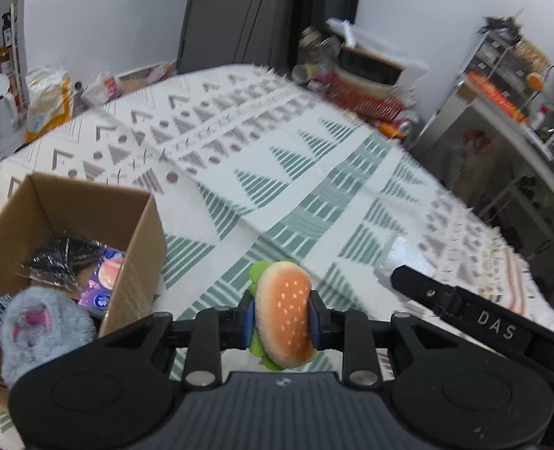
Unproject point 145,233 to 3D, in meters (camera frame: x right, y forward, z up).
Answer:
(-0.103, 0.201, -0.006)

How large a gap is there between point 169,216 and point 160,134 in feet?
0.57

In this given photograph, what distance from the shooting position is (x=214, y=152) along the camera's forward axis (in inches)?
16.06

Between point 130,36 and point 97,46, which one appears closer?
point 97,46

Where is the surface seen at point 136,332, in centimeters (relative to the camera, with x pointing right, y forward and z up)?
(-4.8, 8.2, -3.6)

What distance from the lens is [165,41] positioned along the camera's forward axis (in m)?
1.24

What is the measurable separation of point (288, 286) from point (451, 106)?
23.02 inches

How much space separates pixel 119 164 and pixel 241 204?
0.18 metres

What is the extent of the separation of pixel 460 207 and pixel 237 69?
603mm

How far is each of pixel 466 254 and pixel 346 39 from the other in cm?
57.7

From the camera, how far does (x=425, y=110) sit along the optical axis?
86.1cm

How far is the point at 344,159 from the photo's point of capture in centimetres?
47.6

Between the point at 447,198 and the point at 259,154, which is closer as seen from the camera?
the point at 259,154

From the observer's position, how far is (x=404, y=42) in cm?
76.3

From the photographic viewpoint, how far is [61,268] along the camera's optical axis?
20.0 centimetres

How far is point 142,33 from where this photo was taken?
1.08 metres

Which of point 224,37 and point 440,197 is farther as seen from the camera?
point 224,37

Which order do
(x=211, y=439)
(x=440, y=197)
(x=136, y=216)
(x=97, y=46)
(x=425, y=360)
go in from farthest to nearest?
(x=97, y=46) > (x=440, y=197) > (x=136, y=216) > (x=425, y=360) > (x=211, y=439)

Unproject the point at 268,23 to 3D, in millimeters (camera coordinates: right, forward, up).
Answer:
(-44, 1023, 913)

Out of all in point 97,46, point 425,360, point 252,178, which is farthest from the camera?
point 97,46

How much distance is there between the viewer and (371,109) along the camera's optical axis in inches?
23.91

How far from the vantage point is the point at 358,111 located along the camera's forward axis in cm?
60.3

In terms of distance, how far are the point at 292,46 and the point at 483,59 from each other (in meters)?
0.58
